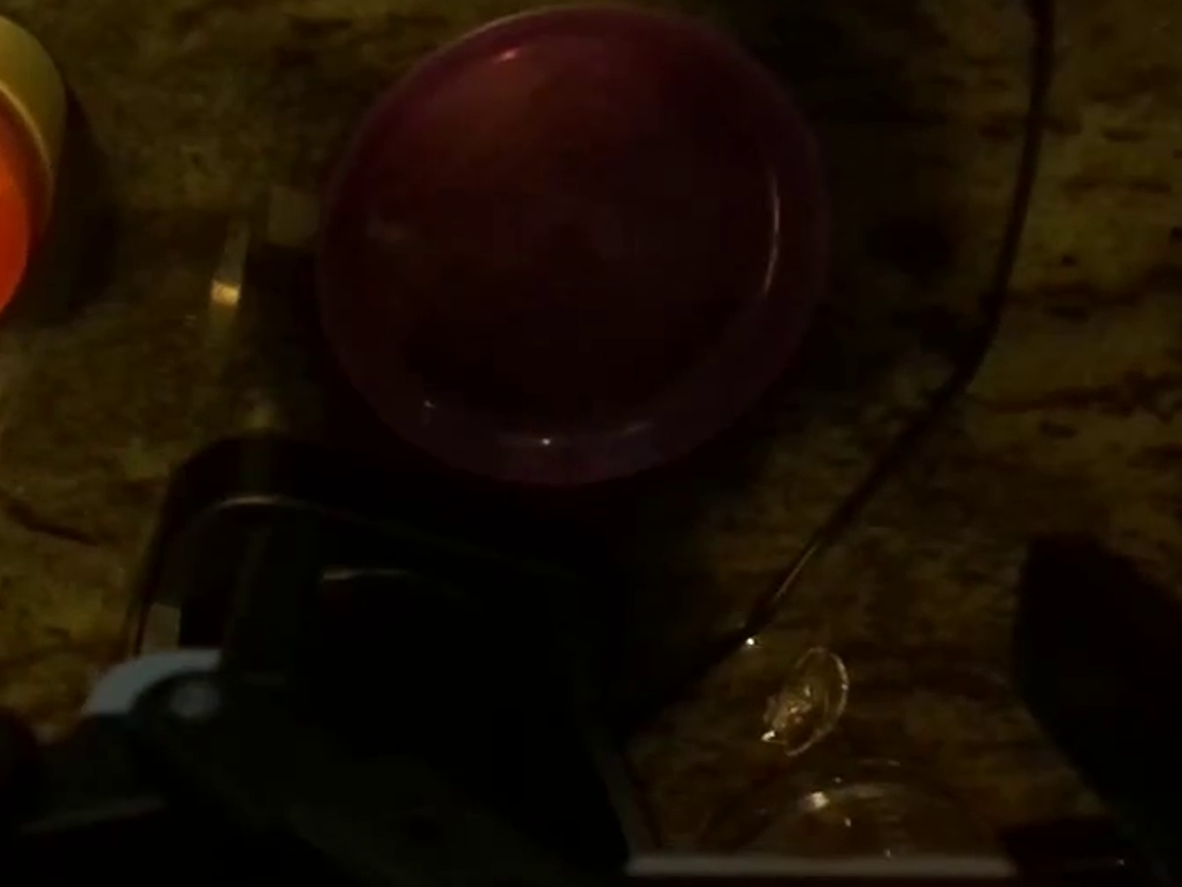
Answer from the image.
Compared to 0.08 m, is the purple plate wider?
Yes.
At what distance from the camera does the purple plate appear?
0.489 m.
